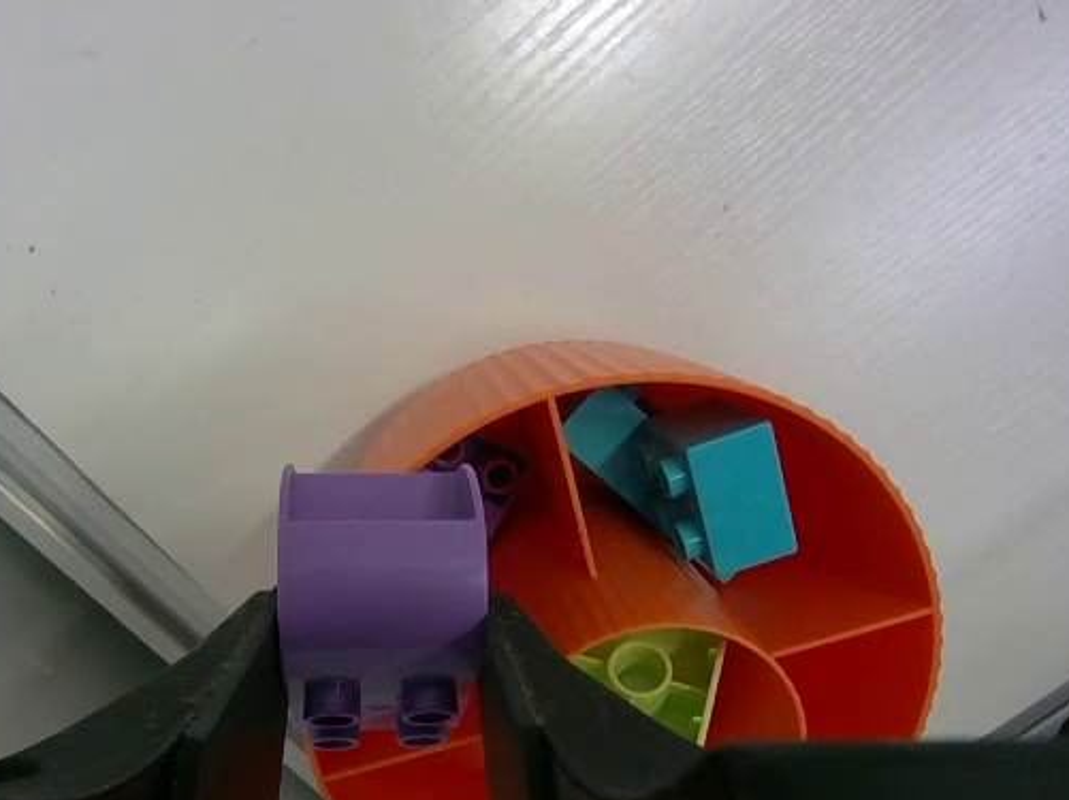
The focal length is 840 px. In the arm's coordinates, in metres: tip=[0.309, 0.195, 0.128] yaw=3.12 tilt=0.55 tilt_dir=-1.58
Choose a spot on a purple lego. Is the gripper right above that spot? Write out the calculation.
Purple lego: pixel (380, 549)
Spot straight below the gripper: (386, 617)
Error right in the picture ≈ 0.001 m
Error up in the picture ≈ 0.018 m
Picture right, in the arm's axes = (cos(yaw), sin(yaw)) = (cos(3.12), sin(3.12)) = (-1.000, 0.022)
Picture up, in the arm's axes = (-sin(yaw), cos(yaw)) = (-0.022, -1.000)
Move = error right · picture right + error up · picture up = 0.001 · (-1.000, 0.022) + 0.018 · (-0.022, -1.000) = (-0.001, -0.018) m
Target = tip + move = (0.309, 0.195) + (-0.001, -0.018) = (0.308, 0.177) m
Distance to move = √((-0.001)² + (-0.018)²) = 0.018 m
Lined up (within 0.02 m)? 0.018 < 0.02, so yes
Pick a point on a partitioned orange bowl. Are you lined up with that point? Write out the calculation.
Partitioned orange bowl: pixel (831, 628)
Spot straight below the gripper: (386, 617)
Error right in the picture ≈ 0.099 m
Error up in the picture ≈ -0.020 m
Picture right, in the arm's axes = (cos(yaw), sin(yaw)) = (cos(3.12), sin(3.12)) = (-1.000, 0.022)
Picture up, in the arm's axes = (-sin(yaw), cos(yaw)) = (-0.022, -1.000)
Move = error right · picture right + error up · picture up = 0.099 · (-1.000, 0.022) + (-0.020) · (-0.022, -1.000) = (-0.099, 0.022) m
Target = tip + move = (0.309, 0.195) + (-0.099, 0.022) = (0.210, 0.217) m
Distance to move = √((-0.099)² + 0.022²) = 0.101 m
Lined up (within 0.02 m)? 0.101 ≥ 0.02, so no
